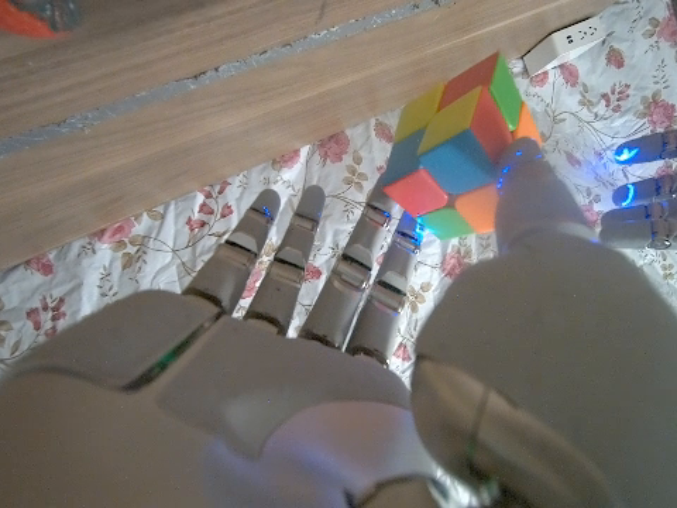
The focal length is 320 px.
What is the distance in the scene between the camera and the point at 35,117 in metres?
0.23

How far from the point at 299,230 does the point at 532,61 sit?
2.480ft

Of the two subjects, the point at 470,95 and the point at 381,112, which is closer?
the point at 470,95

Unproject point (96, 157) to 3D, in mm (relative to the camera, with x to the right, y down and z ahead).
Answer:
(-225, -83, 301)

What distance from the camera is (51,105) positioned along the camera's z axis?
0.733ft

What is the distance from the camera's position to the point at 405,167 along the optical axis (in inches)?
5.20

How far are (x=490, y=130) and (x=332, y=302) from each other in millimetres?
82

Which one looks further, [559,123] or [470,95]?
[559,123]

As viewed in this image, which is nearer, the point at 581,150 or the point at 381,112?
the point at 381,112

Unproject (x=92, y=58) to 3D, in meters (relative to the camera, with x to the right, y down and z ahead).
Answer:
(-0.154, -0.113, 0.205)

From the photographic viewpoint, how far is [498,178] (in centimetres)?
11.2

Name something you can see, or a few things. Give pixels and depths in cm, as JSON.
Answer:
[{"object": "cube", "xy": [459, 140], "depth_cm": 11.3}]

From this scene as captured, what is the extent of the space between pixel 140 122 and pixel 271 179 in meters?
0.26

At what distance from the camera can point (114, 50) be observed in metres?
0.21

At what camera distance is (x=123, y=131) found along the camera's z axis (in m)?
0.29

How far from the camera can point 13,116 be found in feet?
0.71

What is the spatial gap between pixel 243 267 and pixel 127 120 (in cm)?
23.8

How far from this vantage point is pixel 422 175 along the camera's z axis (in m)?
0.13
